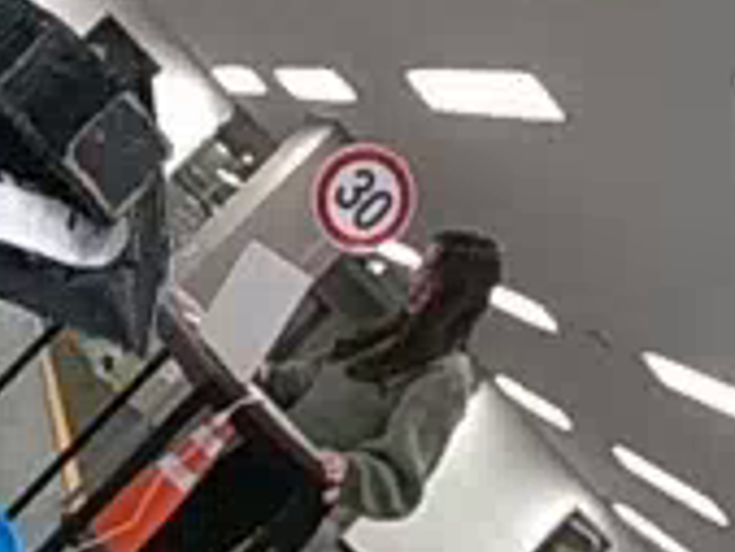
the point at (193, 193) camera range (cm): 761
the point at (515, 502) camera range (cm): 898
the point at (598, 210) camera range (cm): 480
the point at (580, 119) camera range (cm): 421
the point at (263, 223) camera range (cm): 635
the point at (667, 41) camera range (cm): 338
